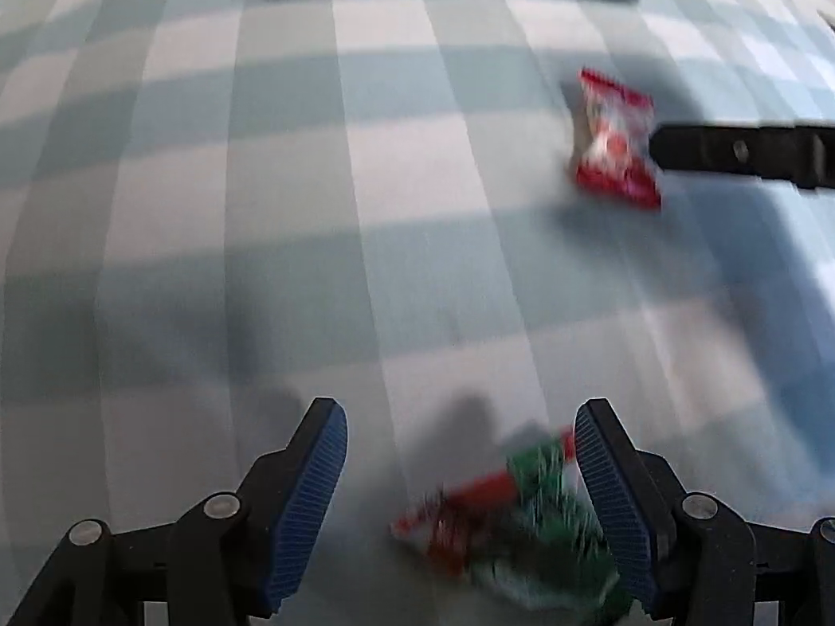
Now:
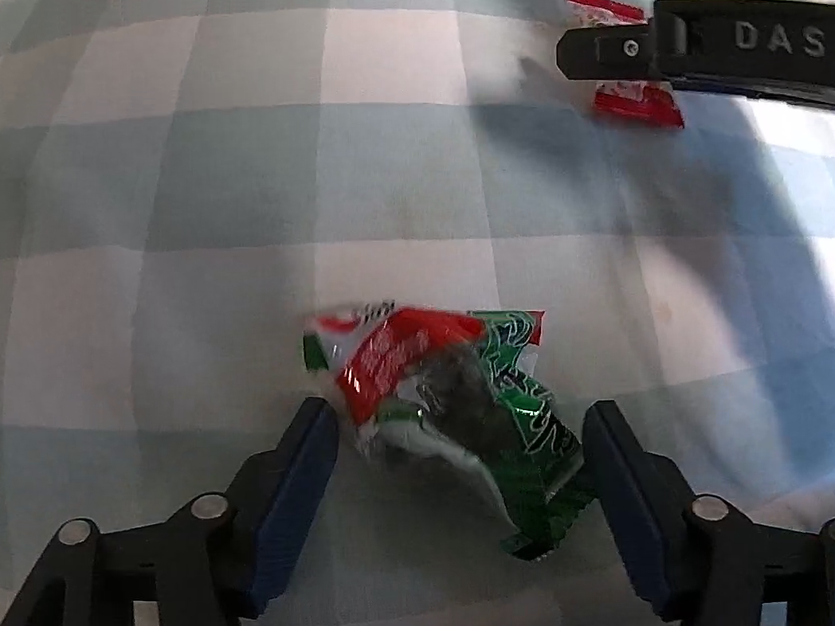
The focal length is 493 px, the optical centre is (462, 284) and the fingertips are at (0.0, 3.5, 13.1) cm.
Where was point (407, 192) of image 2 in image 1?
[451, 304]
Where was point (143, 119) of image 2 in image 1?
[196, 255]
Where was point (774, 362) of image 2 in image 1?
[773, 392]
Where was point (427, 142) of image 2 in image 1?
[460, 253]
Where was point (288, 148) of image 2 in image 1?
[340, 275]
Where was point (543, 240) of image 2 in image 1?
[570, 326]
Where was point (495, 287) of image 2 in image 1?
[535, 375]
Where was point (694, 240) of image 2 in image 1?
[697, 300]
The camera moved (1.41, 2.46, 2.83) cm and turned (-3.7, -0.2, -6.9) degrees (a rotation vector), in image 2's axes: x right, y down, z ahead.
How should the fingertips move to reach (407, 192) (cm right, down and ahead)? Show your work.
Same point in image 1: (451, 304)
Lens distortion: small
With the camera's turn undone = (451, 304) rotated by (3.7, 0.2, 6.9) degrees = (452, 271)
Disparity in y = 271 - 192 = 79 px
Pixels from centre = 271 - 284 = -13 px
Depth = (focal length × move down - pixels from centre × move ahead) / disparity = (493 × 2.46 - (-13) × 2.83) / 79 = (1212.78 - (-36.79)) / 79 = 1249.57 / 79 = 15.8 cm
Right of the camera = (x - centre x) × depth / focal length = (407 - 462) × 15.8 / 493 = -1.8 cm
Down from the camera = (y - centre y) × depth / focal length = (192 - 284) × 15.8 / 493 = -2.9 cm
Offset = (right, down, depth) - fingertips = (-1.8, -2.9, 15.8) - (0.0, 3.5, 13.1) = (-1.8, -6.4, 2.7) cm
Is that point where the fingertips would close? no
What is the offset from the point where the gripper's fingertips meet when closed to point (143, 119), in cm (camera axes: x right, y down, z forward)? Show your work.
Same point in image 1: (196, 255)
Lens distortion: too large to triangulate
Estimated depth ≈ 14.4 cm
Right of the camera ≈ -11.6 cm
Down from the camera ≈ -6.0 cm
Offset = (right, down, depth) - fingertips = (-11.6, -6.0, 14.4) - (0.0, 3.5, 13.1) = (-11.6, -9.5, 1.3) cm
Is that point where the fingertips would close? no
